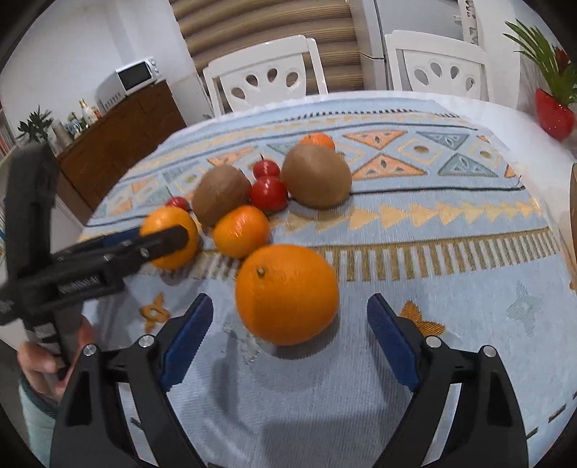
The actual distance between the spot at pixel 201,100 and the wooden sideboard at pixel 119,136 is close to 34.0 inches.
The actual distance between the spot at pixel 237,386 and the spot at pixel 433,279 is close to 5.7 inches.
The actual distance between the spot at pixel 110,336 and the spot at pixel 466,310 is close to 12.0 inches.
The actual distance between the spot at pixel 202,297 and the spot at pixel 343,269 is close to 3.7 inches.
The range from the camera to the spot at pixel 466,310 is 4.1 inches.
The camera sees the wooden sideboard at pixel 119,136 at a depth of 38.2 inches.
